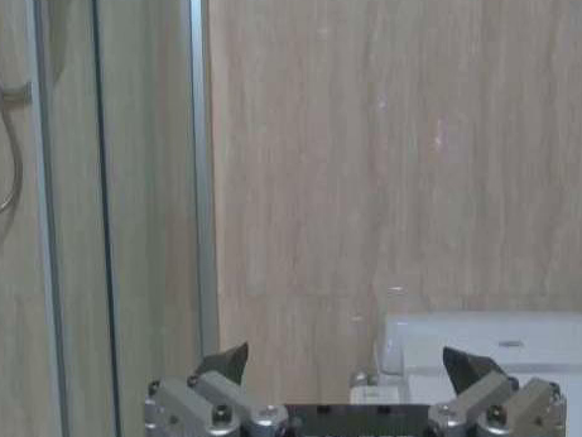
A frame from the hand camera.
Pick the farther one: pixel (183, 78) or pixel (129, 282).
Of pixel (183, 78) and pixel (129, 282), the one farther from the camera is pixel (183, 78).
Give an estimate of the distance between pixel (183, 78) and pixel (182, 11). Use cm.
Pixel (183, 78) and pixel (182, 11) sit about 10.2 centimetres from each other.
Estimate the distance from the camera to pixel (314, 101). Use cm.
Pixel (314, 101) is at a depth of 93.8 centimetres.
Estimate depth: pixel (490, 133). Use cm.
The depth at pixel (490, 133) is 89.9 centimetres.
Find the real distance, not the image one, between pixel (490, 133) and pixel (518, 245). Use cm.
The distance separating pixel (490, 133) and pixel (518, 245) is roughly 20.7 centimetres.
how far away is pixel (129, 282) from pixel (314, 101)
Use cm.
Going straight from pixel (314, 101) to pixel (129, 282) covers 49.3 centimetres.
